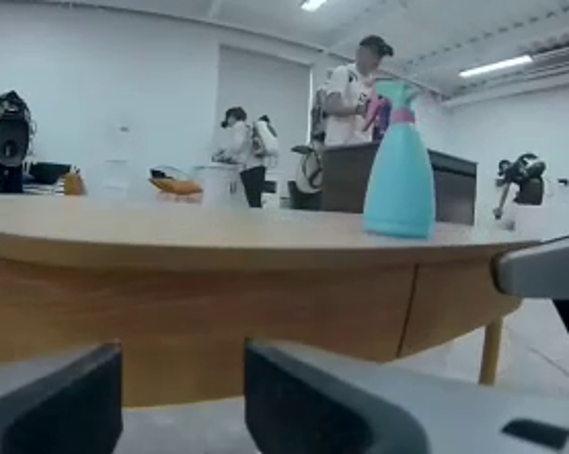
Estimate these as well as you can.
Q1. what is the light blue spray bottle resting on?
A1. the wooden table

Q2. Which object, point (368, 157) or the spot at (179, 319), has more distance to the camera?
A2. point (368, 157)

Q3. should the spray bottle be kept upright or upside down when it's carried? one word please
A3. upright

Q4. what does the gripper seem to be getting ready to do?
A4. probably pick something up off the table

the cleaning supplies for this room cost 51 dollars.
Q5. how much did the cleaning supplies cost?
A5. 51 dollars

